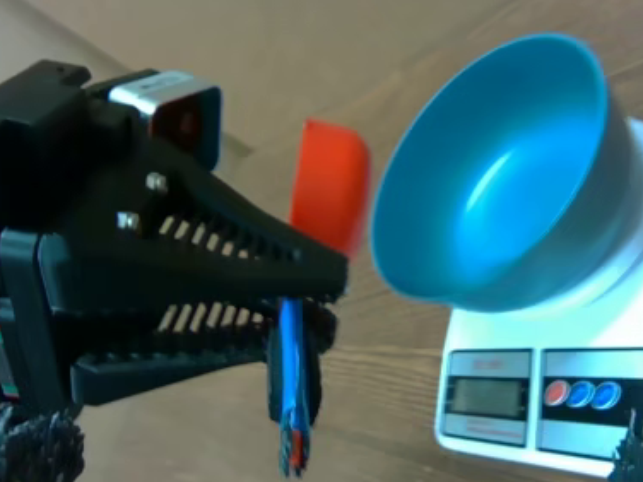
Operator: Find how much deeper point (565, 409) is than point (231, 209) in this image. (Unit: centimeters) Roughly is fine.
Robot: 12
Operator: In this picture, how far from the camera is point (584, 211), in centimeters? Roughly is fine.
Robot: 24
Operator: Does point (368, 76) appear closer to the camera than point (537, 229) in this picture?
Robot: No
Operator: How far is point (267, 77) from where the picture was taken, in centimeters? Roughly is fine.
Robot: 82
